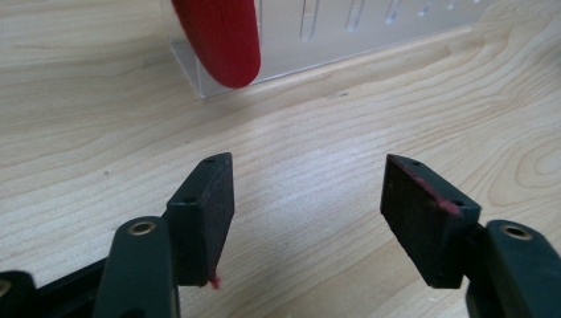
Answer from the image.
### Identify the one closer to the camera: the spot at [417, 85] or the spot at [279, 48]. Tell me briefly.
I'd say the spot at [279, 48].

